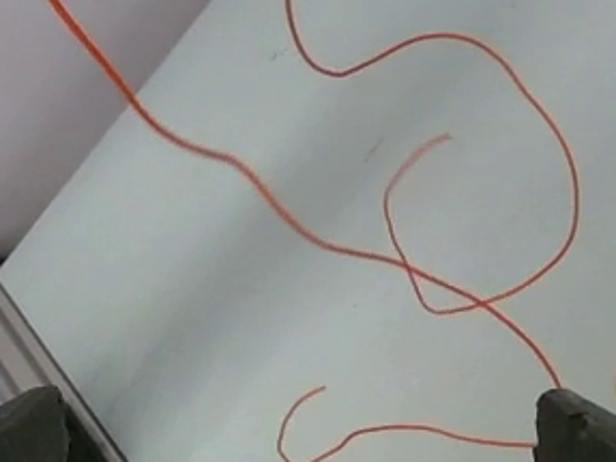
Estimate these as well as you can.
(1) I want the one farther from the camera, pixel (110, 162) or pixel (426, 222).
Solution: Pixel (110, 162)
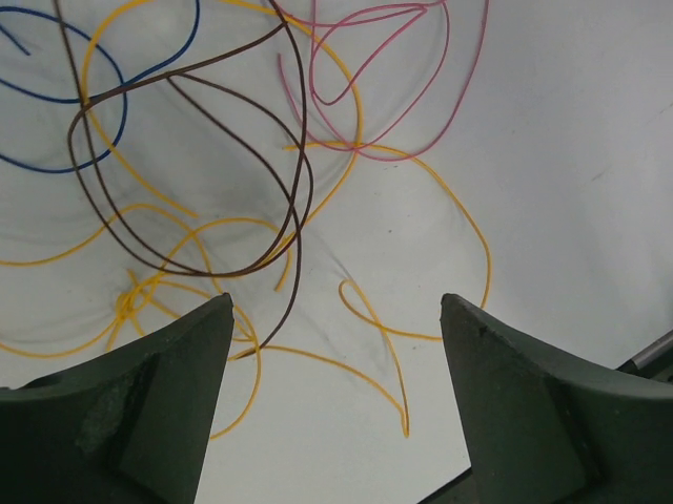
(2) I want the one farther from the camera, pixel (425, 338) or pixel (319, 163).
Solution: Pixel (425, 338)
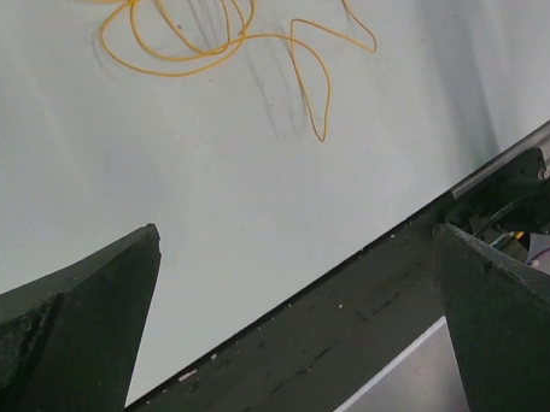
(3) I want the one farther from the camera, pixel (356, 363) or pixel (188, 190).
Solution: Pixel (356, 363)
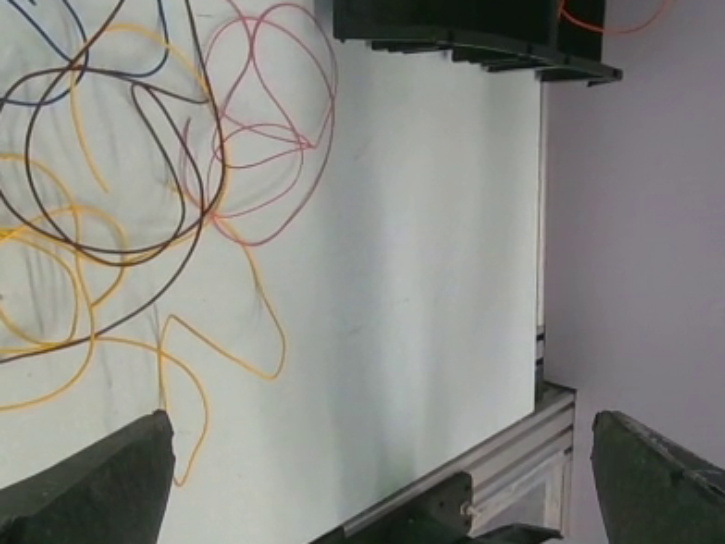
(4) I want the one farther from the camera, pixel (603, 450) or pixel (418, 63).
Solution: Pixel (418, 63)
